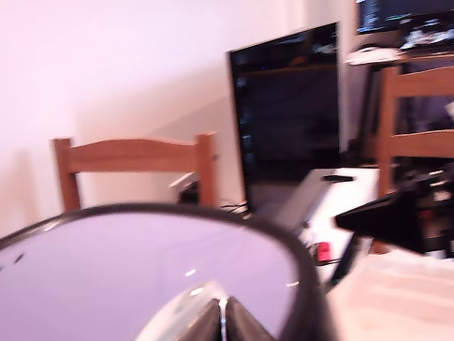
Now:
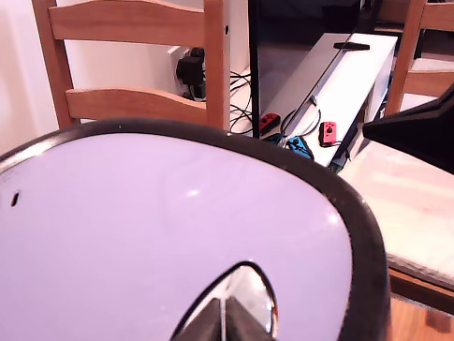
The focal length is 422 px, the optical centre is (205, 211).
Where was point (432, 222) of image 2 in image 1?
[433, 330]
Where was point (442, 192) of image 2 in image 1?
[439, 301]
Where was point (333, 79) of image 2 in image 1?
[323, 206]
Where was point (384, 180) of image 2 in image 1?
[380, 292]
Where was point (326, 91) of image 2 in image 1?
[317, 216]
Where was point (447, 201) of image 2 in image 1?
[446, 310]
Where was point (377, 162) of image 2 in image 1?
[374, 275]
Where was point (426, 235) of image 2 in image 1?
out of view
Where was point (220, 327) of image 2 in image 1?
on the gripper
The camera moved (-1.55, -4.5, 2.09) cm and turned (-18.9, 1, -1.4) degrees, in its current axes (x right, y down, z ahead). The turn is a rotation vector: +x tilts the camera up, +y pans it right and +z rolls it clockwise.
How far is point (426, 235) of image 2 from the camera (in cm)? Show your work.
In image 1: out of view, so can't triangulate
Depth by eye ≈ 59.7 cm
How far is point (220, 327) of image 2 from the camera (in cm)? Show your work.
In image 1: it moves with the camera, so can't triangulate
Depth by eye ≈ 11.3 cm
